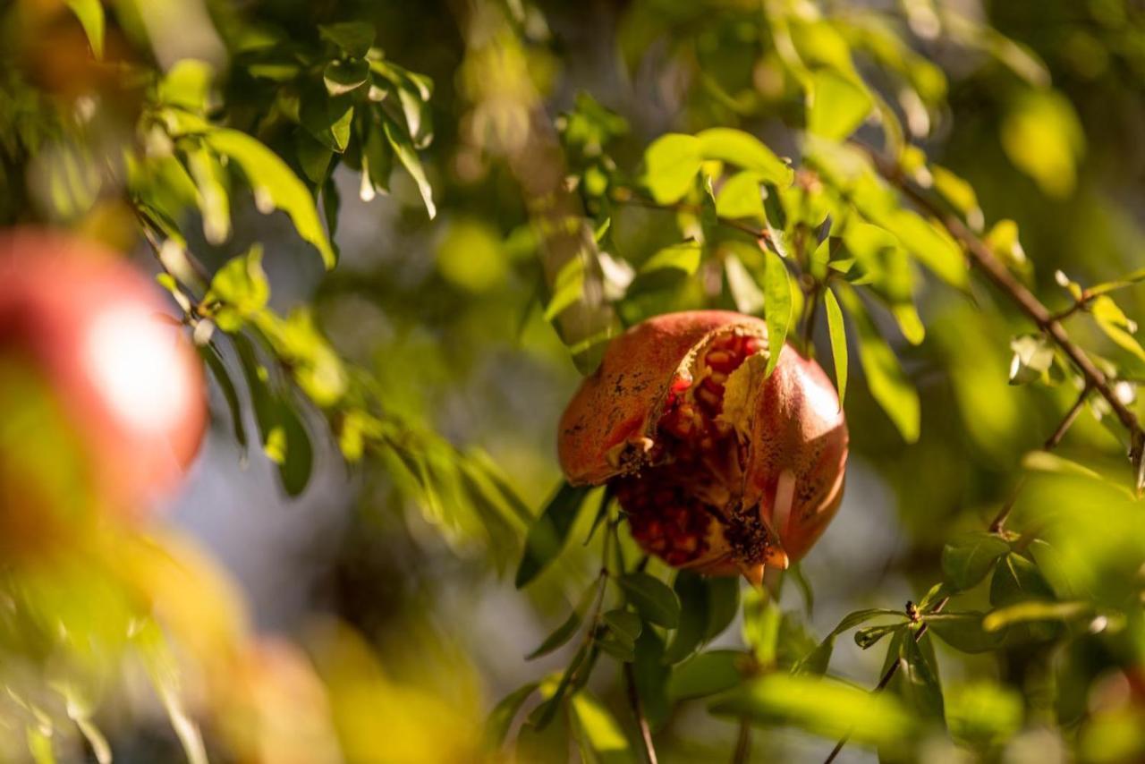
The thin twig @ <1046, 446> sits 55 centimetres from the camera.
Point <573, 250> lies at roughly 58 centimetres from the camera.
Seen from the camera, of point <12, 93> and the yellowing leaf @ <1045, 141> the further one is the yellowing leaf @ <1045, 141>.
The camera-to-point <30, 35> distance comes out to 57 centimetres.
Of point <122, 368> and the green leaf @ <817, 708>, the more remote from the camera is point <122, 368>.
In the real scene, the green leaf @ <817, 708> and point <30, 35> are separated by 31 centimetres, point to point.
